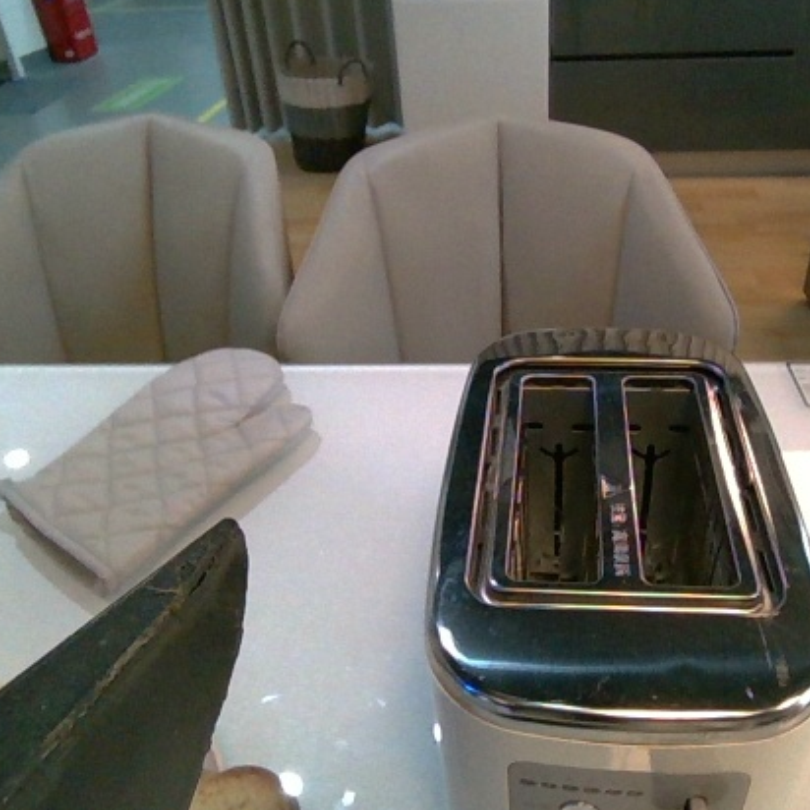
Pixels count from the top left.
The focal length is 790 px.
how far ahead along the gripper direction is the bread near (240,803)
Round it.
Something like 5 in.
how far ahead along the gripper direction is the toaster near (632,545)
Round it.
Something like 6 in.
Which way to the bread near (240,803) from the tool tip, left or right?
Left, I think.
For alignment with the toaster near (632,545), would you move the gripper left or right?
Hmm, right.
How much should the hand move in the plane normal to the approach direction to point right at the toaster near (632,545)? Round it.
It's 2 in right and 6 in down.
